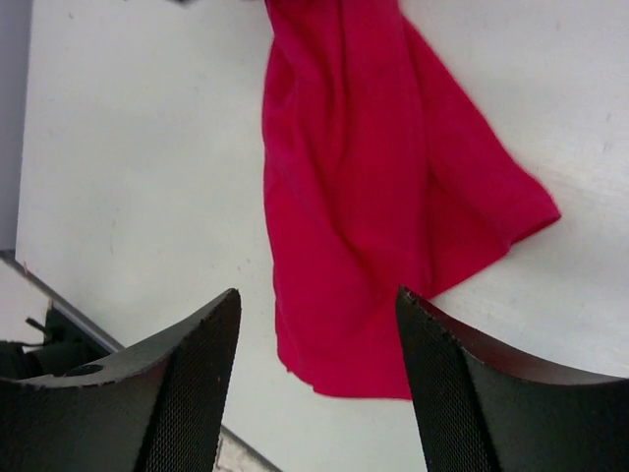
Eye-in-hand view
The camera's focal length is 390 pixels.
1. Depth order question: does pixel [211, 52] come after pixel [46, 172] going away from the camera?
[a] Yes [b] No
b
2. Depth order question: does pixel [125, 225] come after pixel [545, 171] going away from the camera?
[a] Yes [b] No
a
3. Depth order question: does pixel [53, 406] come after pixel [272, 212] going away from the camera?
[a] Yes [b] No
b
4. What distance is pixel [514, 434] from the camera at?
[a] 9.3 centimetres [b] 6.1 centimetres
b
5. Checking: how far is pixel [272, 212] from pixel [514, 434]?
[a] 27.2 centimetres [b] 84.6 centimetres [c] 48.0 centimetres [d] 15.4 centimetres
a
6. Please determine how far apart pixel [125, 225] and pixel [46, 172] are.
[a] 20.4 centimetres [b] 29.1 centimetres
a
7. how far is it pixel [53, 406] to pixel [545, 171]
[a] 56.1 centimetres [b] 27.2 centimetres [c] 18.9 centimetres [d] 39.0 centimetres
b
